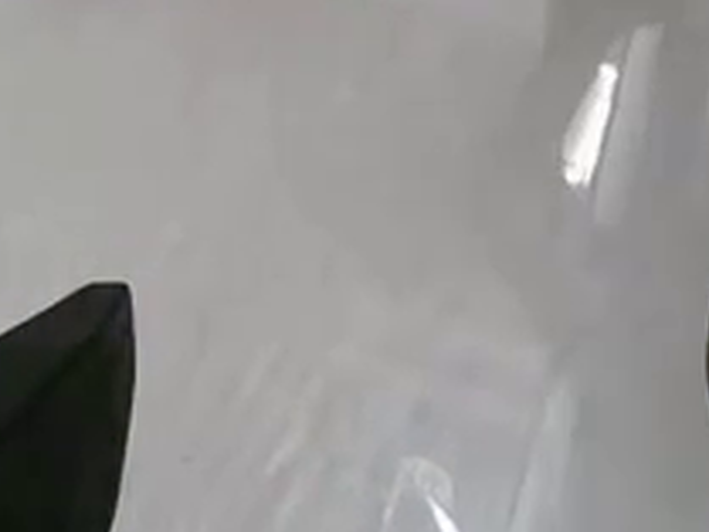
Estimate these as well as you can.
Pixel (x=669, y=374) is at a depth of 43cm.
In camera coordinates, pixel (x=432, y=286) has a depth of 44cm.
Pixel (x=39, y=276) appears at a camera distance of 43cm.
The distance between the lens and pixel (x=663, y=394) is 42cm.
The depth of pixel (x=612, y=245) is 46cm.
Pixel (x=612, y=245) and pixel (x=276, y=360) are 15cm apart.
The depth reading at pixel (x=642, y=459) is 41cm.
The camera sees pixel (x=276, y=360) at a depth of 42cm.
